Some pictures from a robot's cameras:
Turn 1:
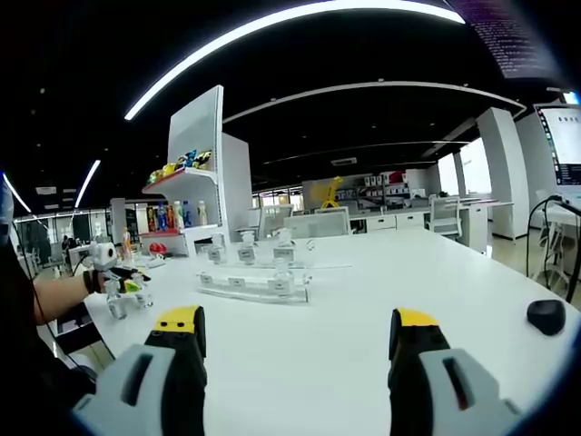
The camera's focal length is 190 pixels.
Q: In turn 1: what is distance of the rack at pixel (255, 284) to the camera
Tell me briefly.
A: That's 427 millimetres.
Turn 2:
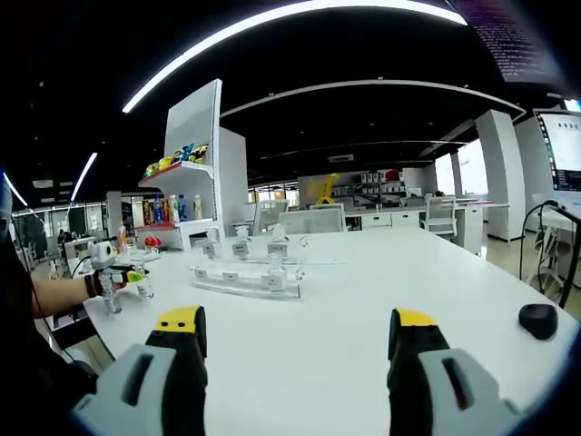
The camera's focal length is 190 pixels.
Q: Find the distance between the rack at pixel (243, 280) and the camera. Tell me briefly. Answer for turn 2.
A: Close to 434 millimetres.
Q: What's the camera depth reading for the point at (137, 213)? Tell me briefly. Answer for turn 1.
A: Depth: 6220 millimetres.
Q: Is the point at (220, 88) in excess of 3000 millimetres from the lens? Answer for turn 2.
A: no
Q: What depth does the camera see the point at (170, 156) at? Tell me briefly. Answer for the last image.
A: Close to 1431 millimetres.
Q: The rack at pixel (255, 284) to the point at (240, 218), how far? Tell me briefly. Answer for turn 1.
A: My estimate is 3209 millimetres.
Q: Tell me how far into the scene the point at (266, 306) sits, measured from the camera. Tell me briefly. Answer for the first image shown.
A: Roughly 383 millimetres from the viewpoint.
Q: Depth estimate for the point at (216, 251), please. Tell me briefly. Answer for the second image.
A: 512 millimetres or so.
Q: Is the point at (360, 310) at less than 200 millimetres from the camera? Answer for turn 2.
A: no
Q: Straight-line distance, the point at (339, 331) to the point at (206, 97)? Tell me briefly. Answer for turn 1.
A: approx 1828 millimetres
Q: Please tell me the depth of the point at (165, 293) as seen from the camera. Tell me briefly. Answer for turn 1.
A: The point at (165, 293) sits about 445 millimetres away.
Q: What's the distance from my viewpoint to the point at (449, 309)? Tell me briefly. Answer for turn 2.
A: Its depth is about 234 millimetres.
